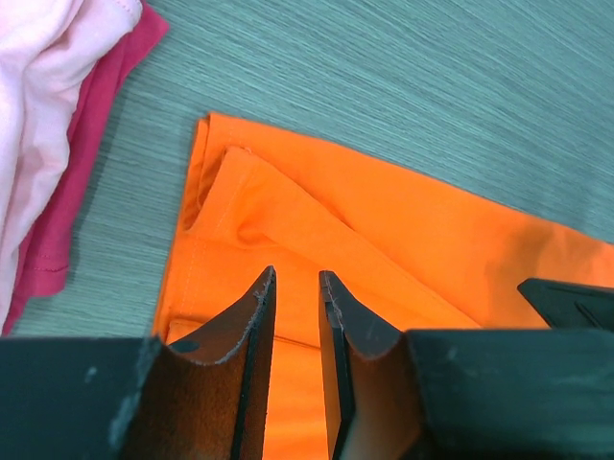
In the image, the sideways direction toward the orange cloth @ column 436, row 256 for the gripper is right.
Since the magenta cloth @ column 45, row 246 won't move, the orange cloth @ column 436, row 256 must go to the left in the image to meet it.
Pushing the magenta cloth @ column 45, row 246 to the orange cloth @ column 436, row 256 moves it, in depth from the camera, farther
